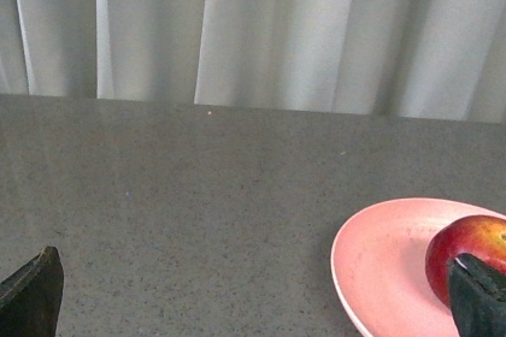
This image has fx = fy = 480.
(1) Compared to the plate at (390, 303), is the apple at (492, 238) more to the left or to the right in this photo?
Solution: Right.
(2) The plate at (390, 303) remains still. In the picture, must the apple at (492, 238) travel down or up to get to it?
Solution: Down.
(3) Moving 30 centimeters along the pointing direction, do the gripper's fingertips undershoot the plate at (390, 303)?
Solution: No.
